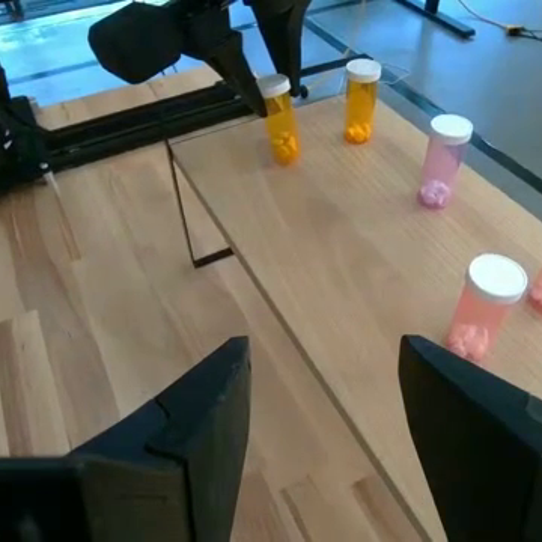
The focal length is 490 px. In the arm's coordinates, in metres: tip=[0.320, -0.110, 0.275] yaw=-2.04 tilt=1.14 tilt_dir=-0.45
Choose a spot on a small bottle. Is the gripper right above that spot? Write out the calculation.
Small bottle: at (452, 128)
Where the gripper would land: below the picture
Offset right in the picture ~ 0.091 m
Offset up in the picture ~ 0.219 m
Picture right, in the arm's axes = (cos(yaw), sin(yaw)) = (cos(-2.04), sin(-2.04)) = (-0.452, -0.892)
Picture up, in the arm's axes = (-sin(yaw), cos(yaw)) = (0.892, -0.452)
Move = offset right * picture right + offset up * picture up = 0.091 * (-0.452, -0.892) + 0.219 * (0.892, -0.452) = (0.154, -0.180) m
Goal = tip + move = (0.320, -0.110) + (0.154, -0.180) = (0.474, -0.290) m
Distance to move = sqrt(0.154**2 + (-0.180)**2) = 0.237 m
Lined up (within 0.02 m)? 0.237 >= 0.02, so no
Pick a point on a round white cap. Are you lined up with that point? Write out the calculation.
Round white cap: at (496, 273)
Where the gripper would land: below the picture
Offset right in the picture ~ 0.084 m
Offset up in the picture ~ 0.095 m
Picture right, in the arm's axes = (cos(yaw), sin(yaw)) = (cos(-2.04), sin(-2.04)) = (-0.452, -0.892)
Picture up, in the arm's axes = (-sin(yaw), cos(yaw)) = (0.892, -0.452)
Move = offset right * picture right + offset up * picture up = 0.084 * (-0.452, -0.892) + 0.095 * (0.892, -0.452) = (0.047, -0.118) m
Goal = tip + move = (0.320, -0.110) + (0.047, -0.118) = (0.367, -0.228) m
Distance to move = sqrt(0.047**2 + (-0.118)**2) = 0.127 m
Lined up (within 0.02 m)? 0.127 >= 0.02, so no
